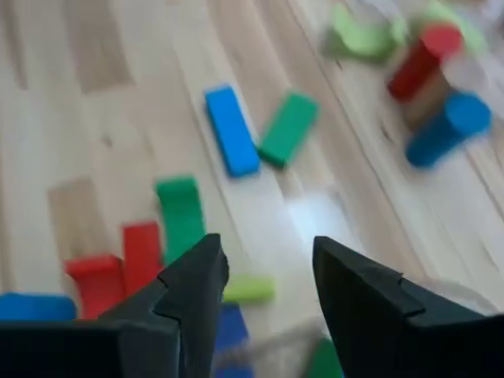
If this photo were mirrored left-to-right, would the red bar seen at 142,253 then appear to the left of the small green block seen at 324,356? No.
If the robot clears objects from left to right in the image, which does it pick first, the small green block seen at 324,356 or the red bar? The red bar.
